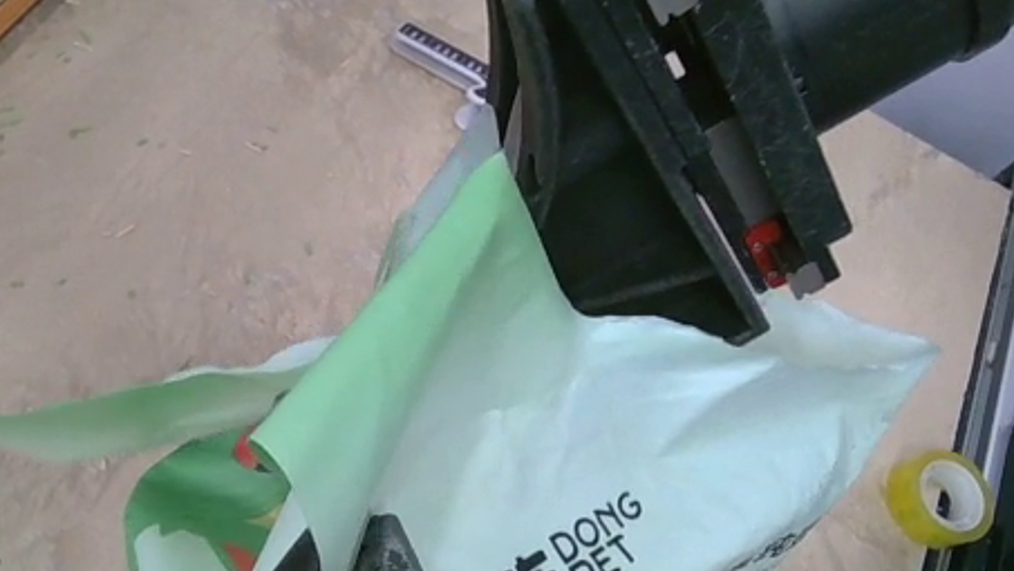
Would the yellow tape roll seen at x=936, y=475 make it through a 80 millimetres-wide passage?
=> Yes
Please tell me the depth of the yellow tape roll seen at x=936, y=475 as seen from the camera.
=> 438 millimetres
